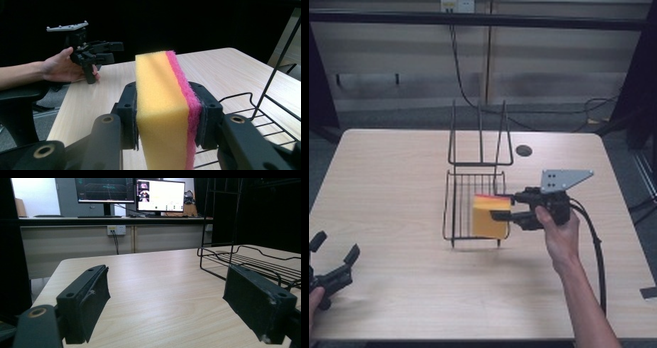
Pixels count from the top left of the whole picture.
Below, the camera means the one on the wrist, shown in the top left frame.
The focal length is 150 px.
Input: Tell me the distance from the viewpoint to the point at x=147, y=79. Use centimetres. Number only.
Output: 8.4
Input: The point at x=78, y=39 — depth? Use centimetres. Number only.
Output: 37.2
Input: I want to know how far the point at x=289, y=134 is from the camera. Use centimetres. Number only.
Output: 25.5
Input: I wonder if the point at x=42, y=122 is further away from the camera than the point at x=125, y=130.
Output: Yep
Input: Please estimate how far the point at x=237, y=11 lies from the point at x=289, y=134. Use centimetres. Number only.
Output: 82.2
